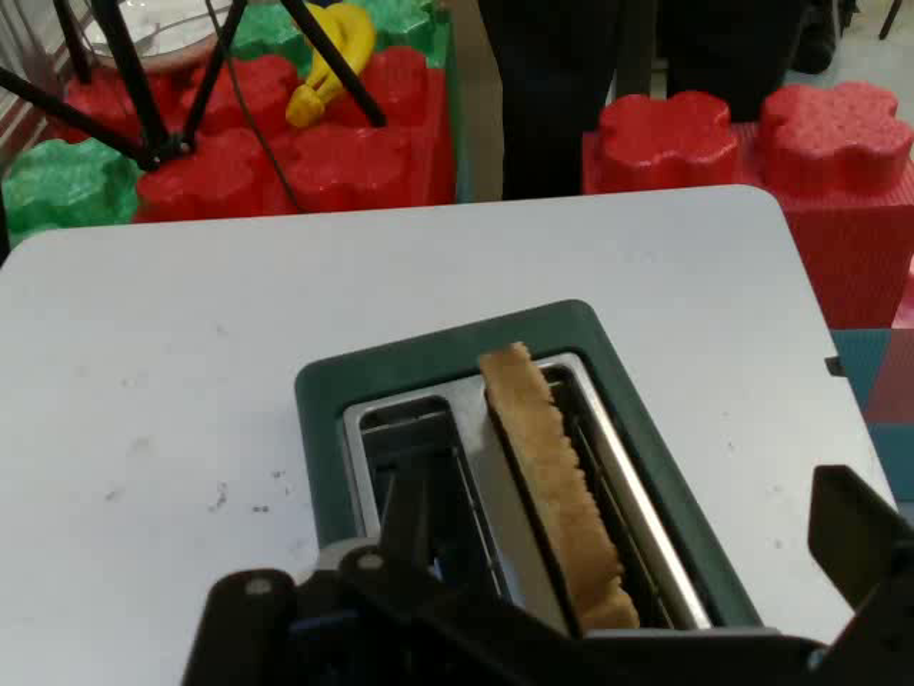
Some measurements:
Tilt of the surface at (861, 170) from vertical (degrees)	5
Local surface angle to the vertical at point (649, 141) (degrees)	90
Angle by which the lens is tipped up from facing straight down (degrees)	46
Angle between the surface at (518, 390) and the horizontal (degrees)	21
